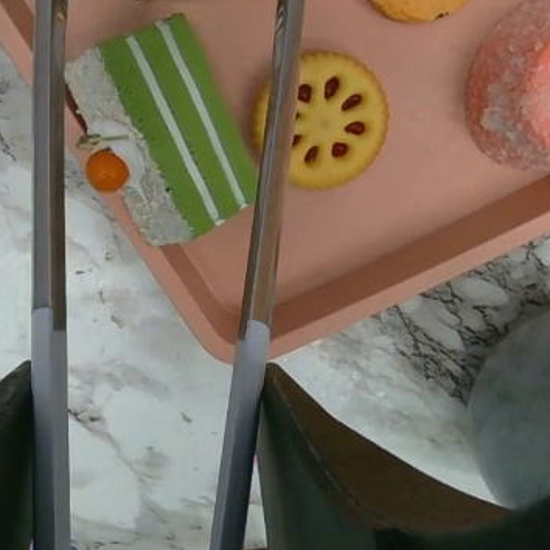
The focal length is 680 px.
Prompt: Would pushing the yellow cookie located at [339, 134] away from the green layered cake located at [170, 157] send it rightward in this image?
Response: Yes

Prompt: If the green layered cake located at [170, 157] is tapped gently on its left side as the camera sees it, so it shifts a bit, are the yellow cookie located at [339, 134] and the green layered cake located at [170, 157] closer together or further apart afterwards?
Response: Closer together

